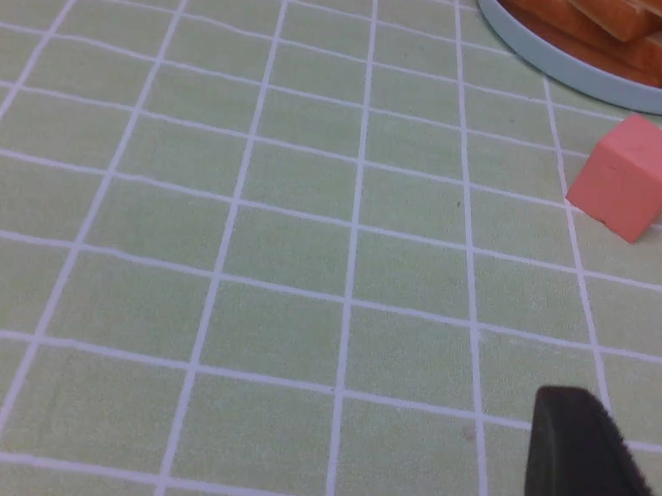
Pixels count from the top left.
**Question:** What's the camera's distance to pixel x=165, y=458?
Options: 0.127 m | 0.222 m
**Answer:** 0.222 m

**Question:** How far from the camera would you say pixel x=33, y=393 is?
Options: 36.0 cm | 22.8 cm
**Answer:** 22.8 cm

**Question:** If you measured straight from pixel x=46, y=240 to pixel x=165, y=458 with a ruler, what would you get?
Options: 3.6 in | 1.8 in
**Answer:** 3.6 in

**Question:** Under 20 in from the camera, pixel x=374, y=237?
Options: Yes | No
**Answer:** Yes

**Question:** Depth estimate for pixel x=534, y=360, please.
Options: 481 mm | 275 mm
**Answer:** 275 mm

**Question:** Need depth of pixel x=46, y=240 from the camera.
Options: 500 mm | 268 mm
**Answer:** 268 mm

